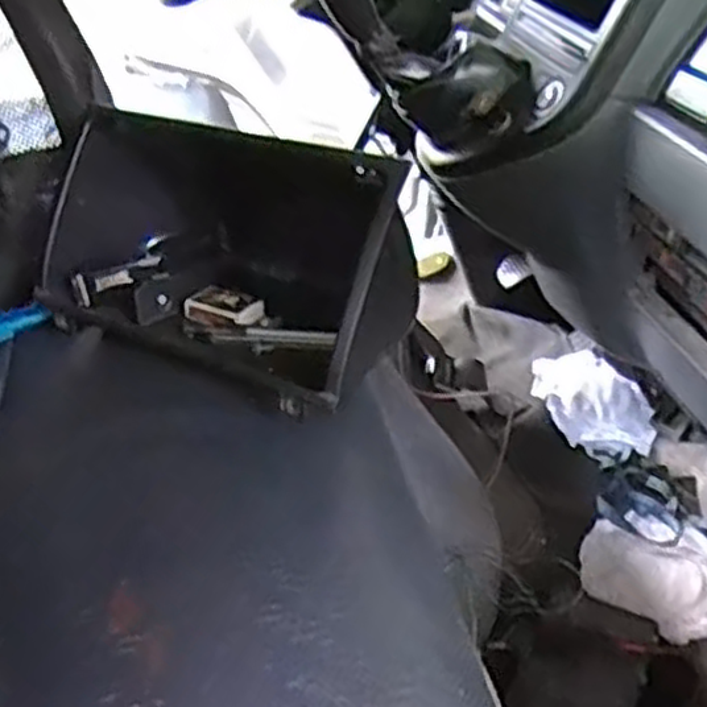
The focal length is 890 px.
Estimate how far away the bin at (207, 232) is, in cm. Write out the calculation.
Edges: (47, 237), (416, 299)
Real span: about 28.6 cm
Span in the image = sqrt((416 - 47)^2 + (299 - 237)^2) = 374 px
Distance from the camera = focal length * real span / span in the image = 890 * 28.6 / 374 = 68.1 cm
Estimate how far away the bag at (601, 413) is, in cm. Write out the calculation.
Edges: (564, 354), (644, 456)
Real span: about 16.9 cm
Span in the image = sqrt((644 - 564)^2 + (456 - 354)^2) = 130 px
Distance from the camera = focal length * real span / span in the image = 890 * 16.9 / 130 = 115.7 cm
